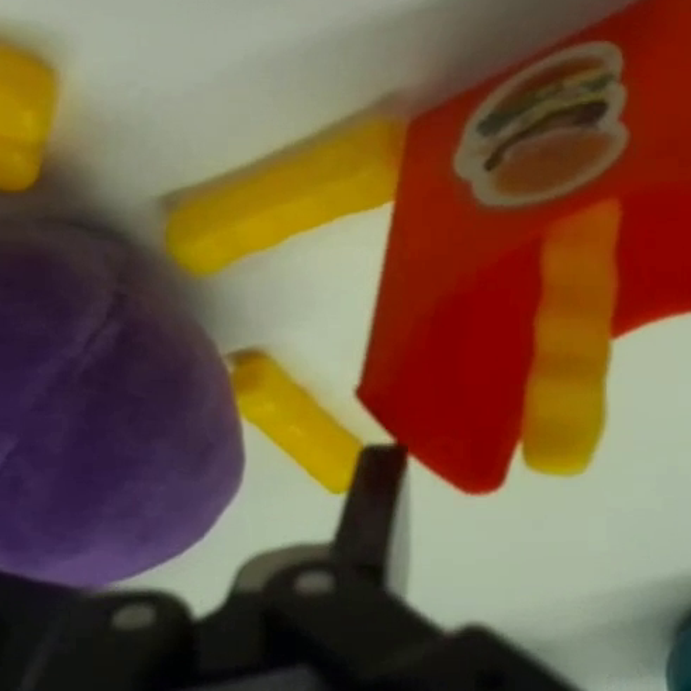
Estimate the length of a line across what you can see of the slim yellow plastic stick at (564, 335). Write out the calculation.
Physical size ≈ 1.2 cm
Edges: (535, 333), (610, 340)
Size in the image = sqrt((610 - 535)^2 + (340 - 333)^2) = 75 px
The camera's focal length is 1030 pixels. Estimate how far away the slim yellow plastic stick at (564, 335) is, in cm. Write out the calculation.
Distance from the camera = focal length * physical size / size in the image = 1030 * 1.2 / 75 = 16.5 cm
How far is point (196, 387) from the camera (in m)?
0.213
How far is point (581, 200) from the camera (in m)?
0.151
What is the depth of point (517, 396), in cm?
17.8
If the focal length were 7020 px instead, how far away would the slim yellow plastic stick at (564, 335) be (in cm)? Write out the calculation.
Distance from the camera = focal length * physical size / size in the image = 7020 * 1.2 / 75 = 112.3 cm
